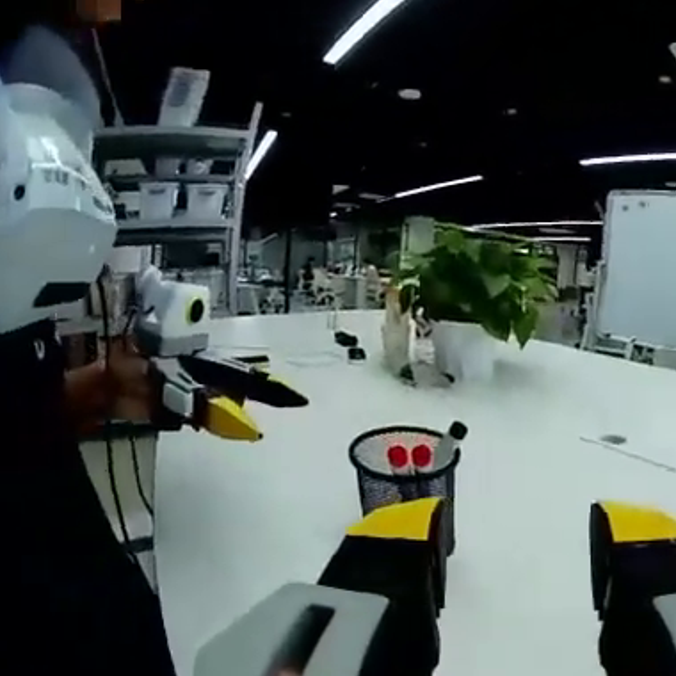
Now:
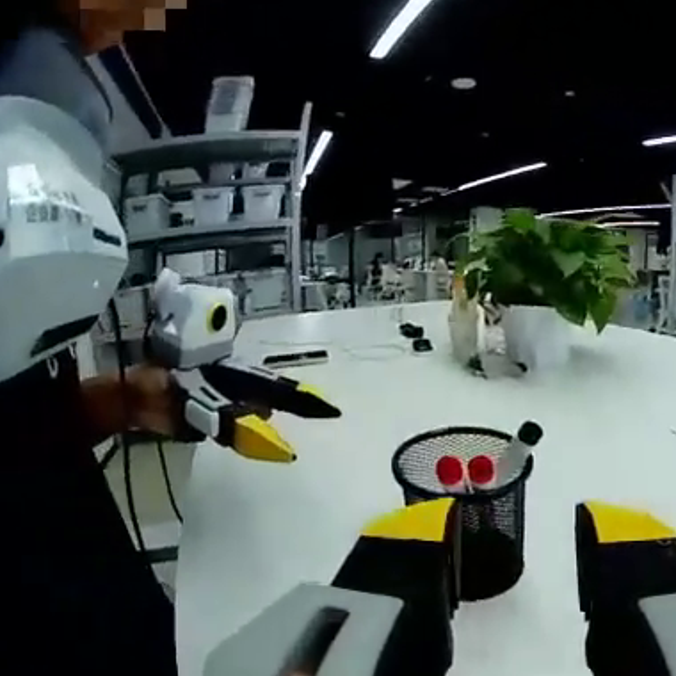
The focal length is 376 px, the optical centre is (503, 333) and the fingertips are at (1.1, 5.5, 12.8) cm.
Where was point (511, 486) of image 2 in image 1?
[443, 471]
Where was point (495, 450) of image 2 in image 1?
[430, 443]
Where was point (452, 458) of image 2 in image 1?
[399, 447]
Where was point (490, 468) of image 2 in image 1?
[428, 455]
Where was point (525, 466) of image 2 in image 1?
[454, 457]
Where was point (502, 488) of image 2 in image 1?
[436, 471]
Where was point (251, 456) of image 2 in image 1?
[224, 435]
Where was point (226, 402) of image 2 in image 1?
[200, 386]
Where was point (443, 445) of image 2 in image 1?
[388, 440]
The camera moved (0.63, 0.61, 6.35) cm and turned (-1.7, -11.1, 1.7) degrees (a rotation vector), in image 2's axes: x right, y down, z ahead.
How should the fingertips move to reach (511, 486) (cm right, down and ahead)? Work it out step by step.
Same point in image 1: (443, 471)
Lens distortion: small
Corrected for the turn = (443, 471) rotated by (1.7, 11.1, -1.7) degrees = (520, 458)
Disparity in y = 458 - 486 = -28 px
Pixels from centre = 458 - 333 = 125 px
Depth = (focal length * move down - pixels from centre * move ahead) / disparity = (376 * 0.61 - 125 * 6.35) / (-28) = (229.36 - 793.75) / (-28) = -564.39 / (-28) = 20.2 cm
Right of the camera: about 0.4 cm
Down from the camera: about 8.7 cm
From the fingertips = (right, down, depth) - fingertips = (0.4, 8.7, 20.2) - (1.1, 5.5, 12.8) = (-0.7, 3.2, 7.4) cm
Between the fingers? no
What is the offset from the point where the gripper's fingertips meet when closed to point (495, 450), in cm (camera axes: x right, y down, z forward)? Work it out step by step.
Same point in image 1: (430, 443)
Lens distortion: too large to triangulate
Depth by eye: about 26.2 cm
Right of the camera: about -0.6 cm
Down from the camera: about 8.5 cm
From the fingertips = (right, down, depth) - fingertips = (-0.6, 8.5, 26.2) - (1.1, 5.5, 12.8) = (-1.7, 3.0, 13.4) cm
Between the fingers? no
